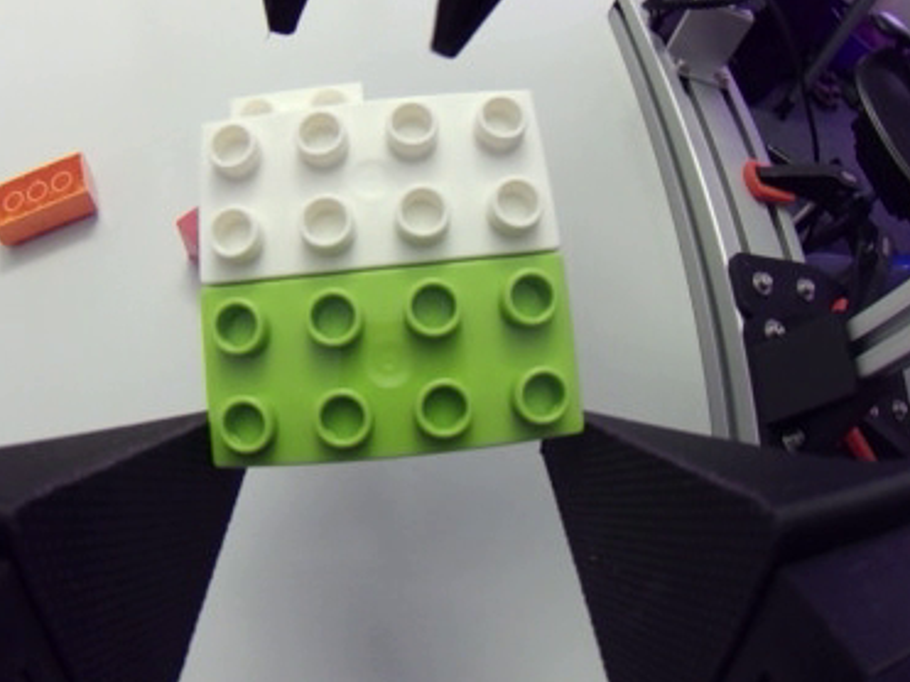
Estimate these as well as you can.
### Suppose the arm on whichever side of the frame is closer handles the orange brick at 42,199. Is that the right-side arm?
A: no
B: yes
A

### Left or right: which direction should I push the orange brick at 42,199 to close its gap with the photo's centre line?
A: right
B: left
A

